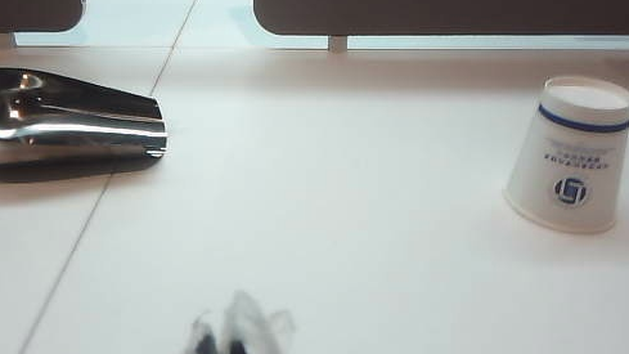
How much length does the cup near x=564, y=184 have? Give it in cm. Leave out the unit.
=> 10
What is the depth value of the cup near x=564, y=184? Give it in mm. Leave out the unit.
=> 380
